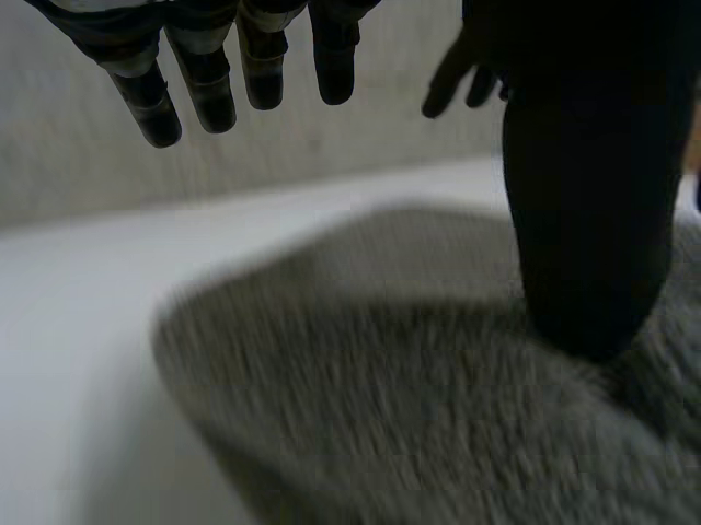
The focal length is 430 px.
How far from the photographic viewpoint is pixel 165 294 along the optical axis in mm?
406

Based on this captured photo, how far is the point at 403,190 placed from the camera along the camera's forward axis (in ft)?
2.363

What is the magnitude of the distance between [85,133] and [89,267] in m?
0.217

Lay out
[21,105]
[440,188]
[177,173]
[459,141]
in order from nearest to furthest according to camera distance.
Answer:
1. [21,105]
2. [177,173]
3. [440,188]
4. [459,141]

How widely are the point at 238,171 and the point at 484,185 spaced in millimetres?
425

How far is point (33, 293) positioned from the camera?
1.306 ft

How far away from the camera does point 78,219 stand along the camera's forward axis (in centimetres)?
57.7

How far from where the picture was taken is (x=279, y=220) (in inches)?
23.01

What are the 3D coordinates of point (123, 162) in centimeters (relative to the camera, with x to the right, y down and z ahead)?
(-31.4, -14.3, 58.8)

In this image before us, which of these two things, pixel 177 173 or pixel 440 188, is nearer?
pixel 177 173

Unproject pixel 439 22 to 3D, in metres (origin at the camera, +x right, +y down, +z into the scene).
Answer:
(0.161, -0.444, 0.776)

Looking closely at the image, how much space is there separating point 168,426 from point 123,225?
379mm

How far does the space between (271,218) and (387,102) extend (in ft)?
1.113

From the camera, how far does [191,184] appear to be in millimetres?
640

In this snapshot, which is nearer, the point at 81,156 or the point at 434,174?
the point at 81,156

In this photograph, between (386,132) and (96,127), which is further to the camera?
(386,132)

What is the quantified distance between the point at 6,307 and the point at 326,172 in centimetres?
49.6

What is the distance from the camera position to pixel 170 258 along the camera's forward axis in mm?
472

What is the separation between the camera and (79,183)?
568mm

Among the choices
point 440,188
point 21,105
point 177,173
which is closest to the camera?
point 21,105

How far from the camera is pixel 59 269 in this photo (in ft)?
1.462

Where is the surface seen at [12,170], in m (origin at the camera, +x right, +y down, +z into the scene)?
(-0.421, -0.120, 0.529)

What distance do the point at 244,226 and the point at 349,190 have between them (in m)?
0.219
